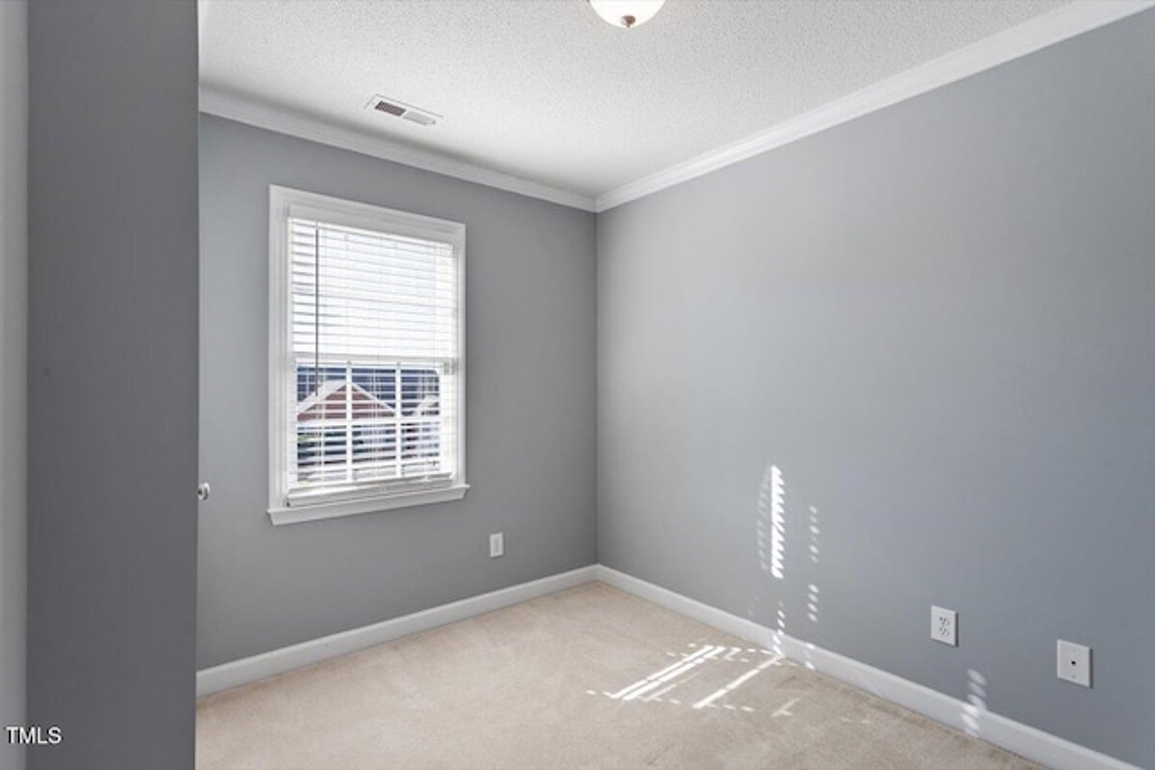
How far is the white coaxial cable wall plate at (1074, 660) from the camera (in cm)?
194.5
